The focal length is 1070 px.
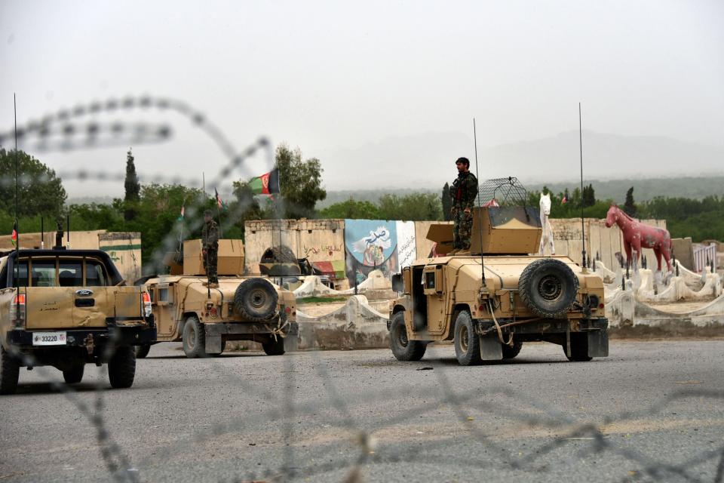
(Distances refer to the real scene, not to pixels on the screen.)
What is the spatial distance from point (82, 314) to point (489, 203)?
7.29 meters

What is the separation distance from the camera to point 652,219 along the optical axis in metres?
69.9

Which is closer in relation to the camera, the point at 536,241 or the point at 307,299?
the point at 536,241

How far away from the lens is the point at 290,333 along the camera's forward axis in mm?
20859

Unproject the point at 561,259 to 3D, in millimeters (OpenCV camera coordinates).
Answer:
(3152, 292, 16859)

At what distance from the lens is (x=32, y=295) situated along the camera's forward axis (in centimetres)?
1276

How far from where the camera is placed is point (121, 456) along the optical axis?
285 inches

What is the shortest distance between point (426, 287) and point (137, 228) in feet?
28.9

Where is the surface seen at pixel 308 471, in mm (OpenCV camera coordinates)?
(-322, 1389, 6453)

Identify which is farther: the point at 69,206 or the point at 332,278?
the point at 332,278

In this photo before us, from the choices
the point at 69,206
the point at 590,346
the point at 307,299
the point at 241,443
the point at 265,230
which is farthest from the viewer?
the point at 265,230

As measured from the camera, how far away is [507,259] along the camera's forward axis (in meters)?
16.7

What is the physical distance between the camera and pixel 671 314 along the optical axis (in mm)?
23906

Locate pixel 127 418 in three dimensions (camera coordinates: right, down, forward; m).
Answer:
(-2.13, 1.60, 9.66)

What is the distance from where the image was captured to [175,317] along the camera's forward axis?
21.9m

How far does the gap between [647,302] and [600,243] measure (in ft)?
109

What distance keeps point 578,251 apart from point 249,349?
43.4 metres

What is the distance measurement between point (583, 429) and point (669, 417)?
1.28m

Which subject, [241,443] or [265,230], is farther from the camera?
[265,230]

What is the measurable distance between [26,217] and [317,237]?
5391cm

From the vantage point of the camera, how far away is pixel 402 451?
7133 mm

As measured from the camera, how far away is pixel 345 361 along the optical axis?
58.9ft

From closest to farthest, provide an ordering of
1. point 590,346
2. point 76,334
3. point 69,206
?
point 69,206 < point 76,334 < point 590,346
